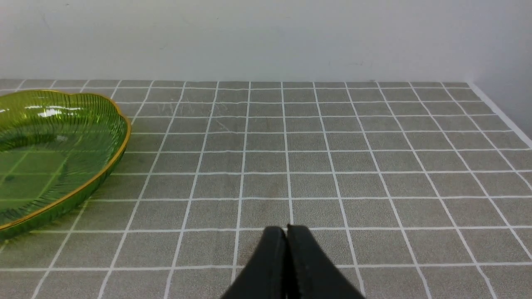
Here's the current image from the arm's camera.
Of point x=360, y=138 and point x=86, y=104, point x=360, y=138 is lower.
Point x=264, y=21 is 0.092 m above the work surface.
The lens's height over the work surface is 0.260 m.
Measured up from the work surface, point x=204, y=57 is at 0.038 m.
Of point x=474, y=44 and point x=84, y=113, point x=474, y=44 is higher.
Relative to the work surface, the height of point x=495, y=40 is 0.069 m.
